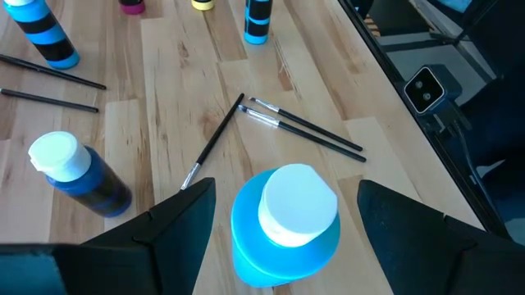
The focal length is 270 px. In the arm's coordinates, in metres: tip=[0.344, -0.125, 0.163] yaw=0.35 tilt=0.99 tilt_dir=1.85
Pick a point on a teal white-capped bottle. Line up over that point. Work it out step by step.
Teal white-capped bottle: at (286, 220)
Where the gripper would land: (288, 196)
Gap right in the picture ≈ -0.003 m
Gap up in the picture ≈ -0.015 m
Picture right, in the arm's axes = (cos(yaw), sin(yaw)) = (cos(0.35), sin(0.35)) = (0.939, 0.343)
Picture up, in the arm's axes = (-sin(yaw), cos(yaw)) = (-0.343, 0.939)
Move = gap right × picture right + gap up × picture up = -0.003 × (0.939, 0.343) + (-0.015) × (-0.343, 0.939) = (0.002, -0.015) m
Goal = tip + move = (0.344, -0.125) + (0.002, -0.015) = (0.346, -0.140) m
Length of the move = √(0.002² + (-0.015)²) = 0.015 m
Already lined up (within 0.02 m)? 0.015 < 0.02, so yes
